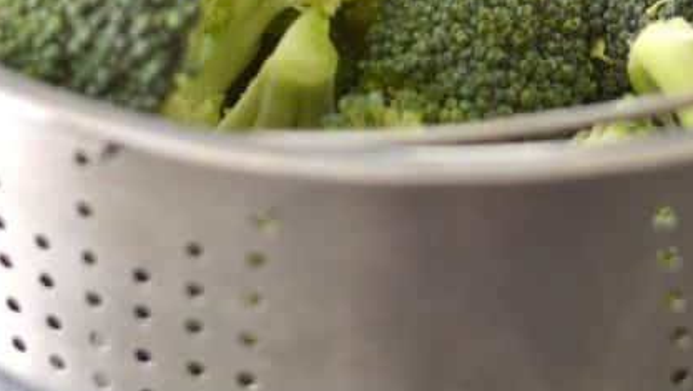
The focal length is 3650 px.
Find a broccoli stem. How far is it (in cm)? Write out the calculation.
Pixel: (291, 80)
Edges: (245, 128), (328, 22)
Apparent size = √((328 - 245)² + (128 - 22)²) = 135 px
True size ≈ 2.3 cm
Depth = focal length × true size / apparent size = 3650 × 2.3 / 135 = 62.2 cm
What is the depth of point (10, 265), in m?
0.614
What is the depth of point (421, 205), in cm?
57.5
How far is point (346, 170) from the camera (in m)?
0.573
